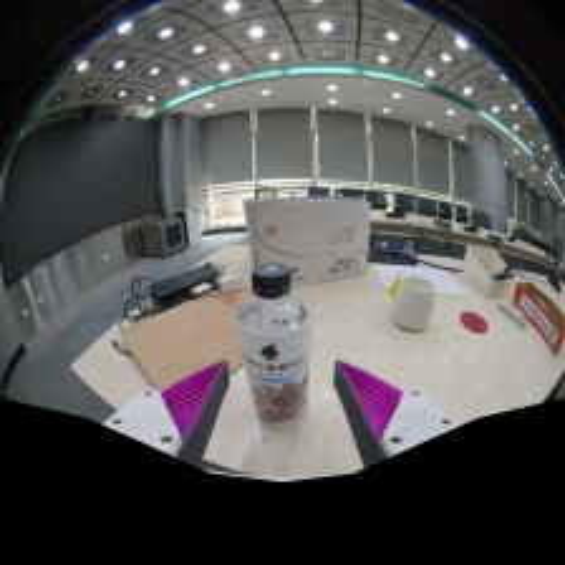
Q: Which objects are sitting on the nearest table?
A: There is a bottle with a dark cap, a white box, a pale mug, a flat brown piece that looks like cardboard, some black cables, white paper and a red disc.
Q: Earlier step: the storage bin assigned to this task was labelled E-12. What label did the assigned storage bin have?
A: The assigned storage bin was labelled E-12.
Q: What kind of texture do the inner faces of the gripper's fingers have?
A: Fine parallel ridges
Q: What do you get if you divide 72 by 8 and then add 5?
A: You get 14, because 72 divided by 8 is 9, and 9 plus 5 is 14.
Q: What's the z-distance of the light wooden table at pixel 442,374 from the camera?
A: 0.26 m.
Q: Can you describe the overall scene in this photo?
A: A gripper with two purple-lined fingers faces a pale table in a large meeting room. A bottle stands between the fingers, with a white box, a mug and other items around it. Rows of chairs, windows with grey blinds and a ceiling full of lights are in the background.
